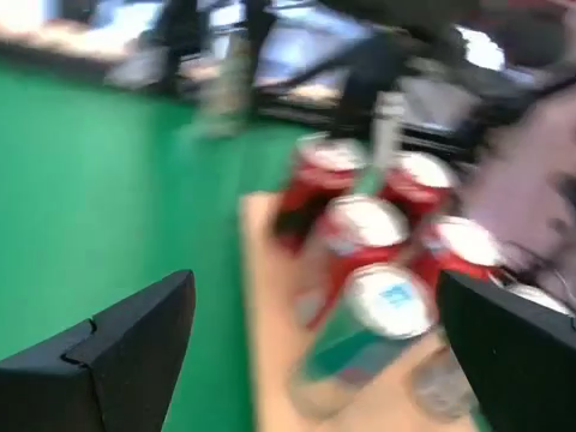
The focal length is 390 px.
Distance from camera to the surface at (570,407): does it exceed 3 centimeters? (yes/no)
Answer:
Yes
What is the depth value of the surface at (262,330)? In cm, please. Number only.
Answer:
34.4
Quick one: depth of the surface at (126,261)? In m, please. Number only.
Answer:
0.395
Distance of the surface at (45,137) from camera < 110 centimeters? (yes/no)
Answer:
Yes
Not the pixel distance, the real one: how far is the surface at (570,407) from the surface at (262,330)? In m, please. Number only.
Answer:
0.296
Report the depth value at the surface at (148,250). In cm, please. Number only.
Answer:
41.4
